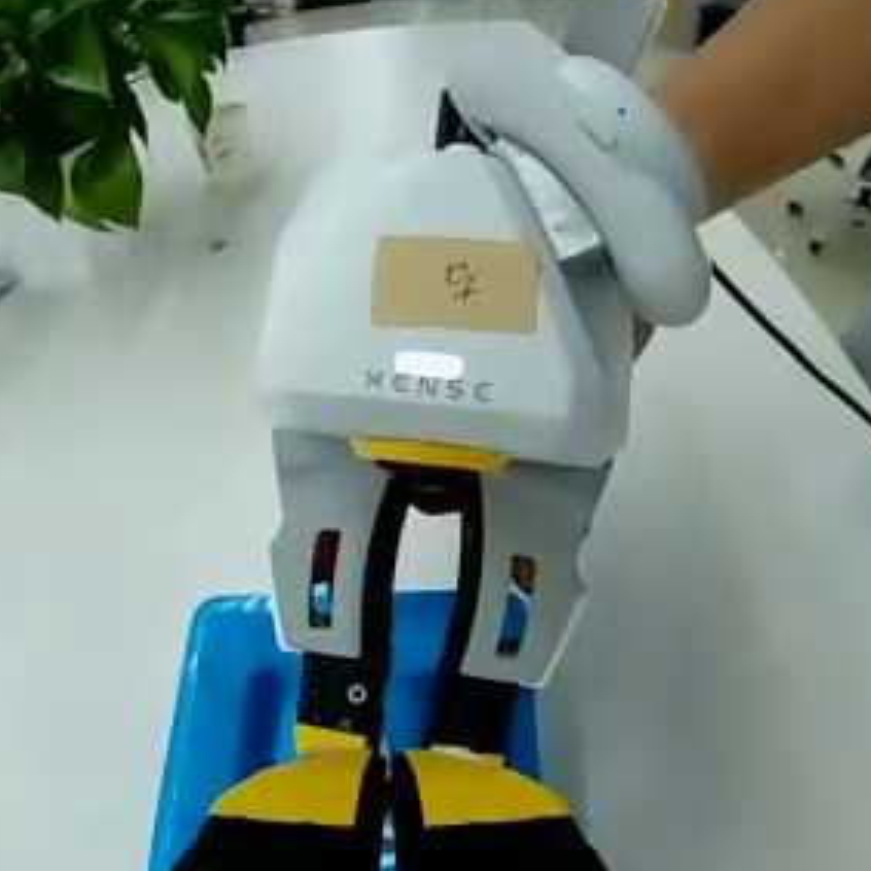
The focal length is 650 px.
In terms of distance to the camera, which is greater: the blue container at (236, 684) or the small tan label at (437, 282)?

The blue container

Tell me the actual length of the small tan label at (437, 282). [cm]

2.5 cm

